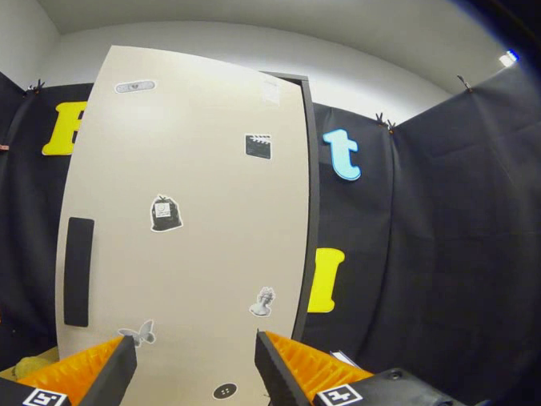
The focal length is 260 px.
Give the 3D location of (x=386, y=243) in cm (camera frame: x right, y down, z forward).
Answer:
(49.8, 17.2, 99.6)

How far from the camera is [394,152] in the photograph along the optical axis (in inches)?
44.36

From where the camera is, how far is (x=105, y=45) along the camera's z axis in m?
1.10

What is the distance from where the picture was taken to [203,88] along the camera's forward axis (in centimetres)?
36.0

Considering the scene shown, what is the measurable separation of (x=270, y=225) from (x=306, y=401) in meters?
0.30

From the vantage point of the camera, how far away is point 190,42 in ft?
4.08

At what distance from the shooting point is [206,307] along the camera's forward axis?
1.040 ft

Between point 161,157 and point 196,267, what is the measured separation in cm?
17.5

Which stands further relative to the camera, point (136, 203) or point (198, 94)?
point (198, 94)

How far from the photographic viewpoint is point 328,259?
914 mm

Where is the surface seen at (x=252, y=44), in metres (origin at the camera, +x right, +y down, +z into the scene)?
(-0.017, -1.131, 1.345)

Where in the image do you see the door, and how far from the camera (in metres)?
(189, 247), 0.317 metres

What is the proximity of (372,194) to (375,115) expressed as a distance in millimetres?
605

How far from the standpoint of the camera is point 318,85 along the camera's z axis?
1.33 m

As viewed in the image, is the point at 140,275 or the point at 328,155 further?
the point at 328,155

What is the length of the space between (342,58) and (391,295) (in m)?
1.66

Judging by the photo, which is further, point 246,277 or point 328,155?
point 328,155

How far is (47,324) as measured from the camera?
1.847ft
